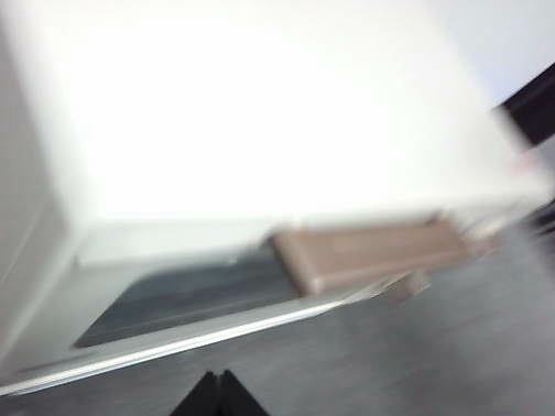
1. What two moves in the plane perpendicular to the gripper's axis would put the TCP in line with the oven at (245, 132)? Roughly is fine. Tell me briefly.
Shift 1 cm to the right and 5 cm up.
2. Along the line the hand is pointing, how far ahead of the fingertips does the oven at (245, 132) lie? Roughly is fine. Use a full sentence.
Along the tool axis, the oven at (245, 132) sits beyond the tool tip by 7 cm.
